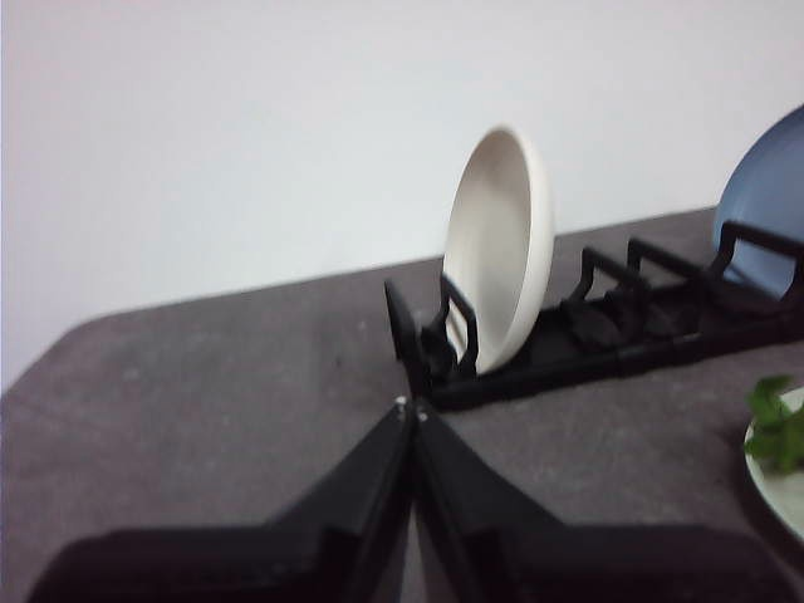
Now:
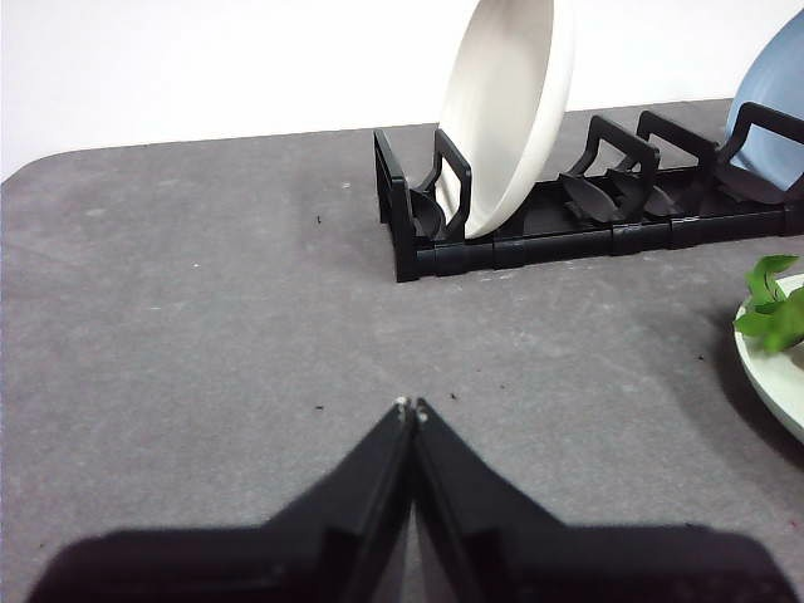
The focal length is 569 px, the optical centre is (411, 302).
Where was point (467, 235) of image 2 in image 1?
[479, 371]
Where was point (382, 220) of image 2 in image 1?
[398, 358]
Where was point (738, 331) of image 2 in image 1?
[748, 453]
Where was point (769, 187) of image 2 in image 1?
[763, 298]
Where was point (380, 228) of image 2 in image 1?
[396, 366]
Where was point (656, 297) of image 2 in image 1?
[668, 418]
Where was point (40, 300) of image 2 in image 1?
[82, 469]
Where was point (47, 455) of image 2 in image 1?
out of view
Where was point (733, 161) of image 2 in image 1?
[725, 273]
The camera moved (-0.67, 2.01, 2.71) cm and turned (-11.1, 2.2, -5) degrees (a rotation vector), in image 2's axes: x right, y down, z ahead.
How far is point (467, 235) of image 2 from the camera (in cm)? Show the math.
Same point in image 1: (479, 371)
Lens distortion: small
With the camera's turn undone = (479, 371) rotated by (11.1, -2.2, 5) degrees = (455, 265)
Disparity in y = 265 - 235 = 30 px
Pixels from centre = 265 - 302 = -37 px
Depth = (focal length * move down - pixels from centre * move ahead) / disparity = (569 * 2.01 - (-37) * 2.71) / 30 = (1143.69 - (-100.27)) / 30 = 1243.96 / 30 = 41.5 cm
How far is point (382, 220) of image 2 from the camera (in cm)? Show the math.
Same point in image 1: (398, 358)
Lens distortion: small
With the camera's turn undone = (398, 358) rotated by (11.1, -2.2, 5) degrees = (376, 245)
Disparity in y = 245 - 220 = 25 px
Pixels from centre = 245 - 302 = -57 px
Depth = (focal length * move down - pixels from centre * move ahead) / disparity = (569 * 2.01 - (-57) * 2.71) / 25 = (1143.69 - (-154.47)) / 25 = 1298.16 / 25 = 51.9 cm
